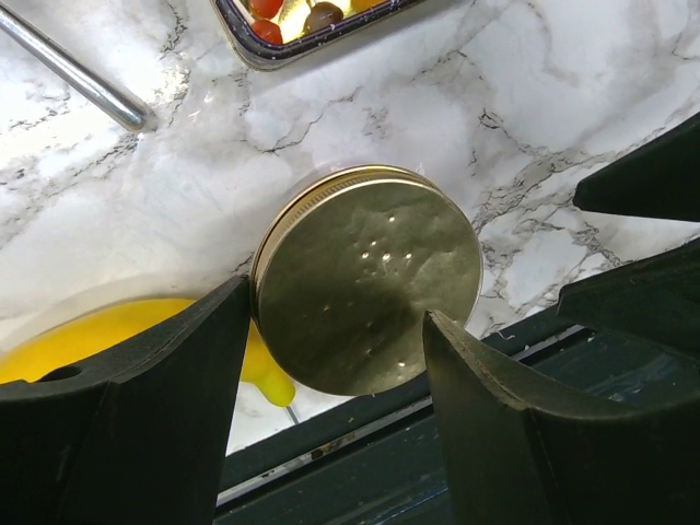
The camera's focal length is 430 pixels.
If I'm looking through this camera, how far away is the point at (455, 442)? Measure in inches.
Around 4.2 in
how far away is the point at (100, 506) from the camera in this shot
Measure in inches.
Around 2.6 in
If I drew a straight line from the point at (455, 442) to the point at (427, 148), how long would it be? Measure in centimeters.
Around 15.2 cm
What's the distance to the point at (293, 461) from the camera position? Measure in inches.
Around 10.3 in
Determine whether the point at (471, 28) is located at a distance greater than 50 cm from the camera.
Nope
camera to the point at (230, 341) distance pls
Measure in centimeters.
Around 13.0 cm
